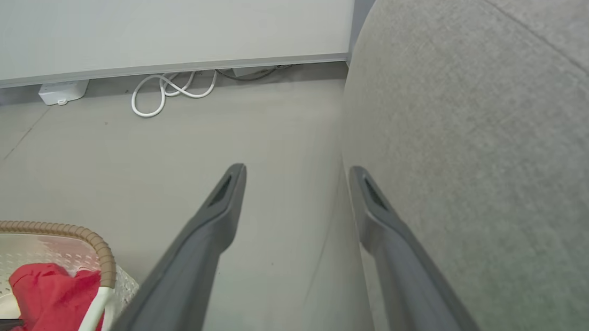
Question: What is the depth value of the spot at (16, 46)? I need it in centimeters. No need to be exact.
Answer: 51 centimeters.

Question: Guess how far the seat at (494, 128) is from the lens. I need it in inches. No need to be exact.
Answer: 4 inches.

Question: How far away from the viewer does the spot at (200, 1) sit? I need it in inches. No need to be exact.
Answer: 19 inches.

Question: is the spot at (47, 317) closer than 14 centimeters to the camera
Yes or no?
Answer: No.

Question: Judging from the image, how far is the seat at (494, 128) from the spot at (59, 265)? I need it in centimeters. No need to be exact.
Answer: 41 centimeters.

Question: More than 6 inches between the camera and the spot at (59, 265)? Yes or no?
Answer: Yes.

